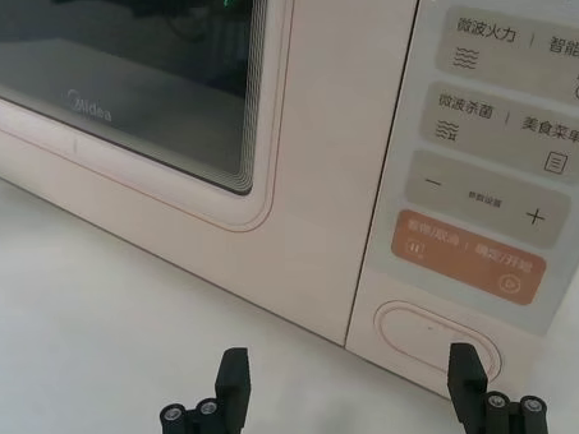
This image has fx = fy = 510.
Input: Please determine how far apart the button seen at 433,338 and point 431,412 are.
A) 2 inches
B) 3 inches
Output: A) 2 inches
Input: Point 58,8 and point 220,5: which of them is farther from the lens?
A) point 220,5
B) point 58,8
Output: B) point 58,8
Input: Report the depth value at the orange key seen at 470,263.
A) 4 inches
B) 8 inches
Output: B) 8 inches
